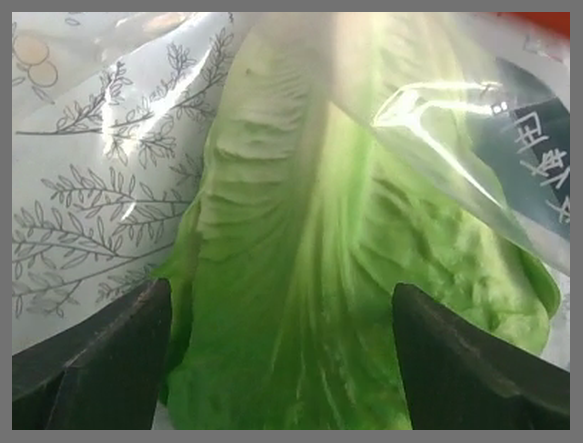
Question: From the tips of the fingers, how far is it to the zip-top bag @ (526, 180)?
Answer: 91 millimetres

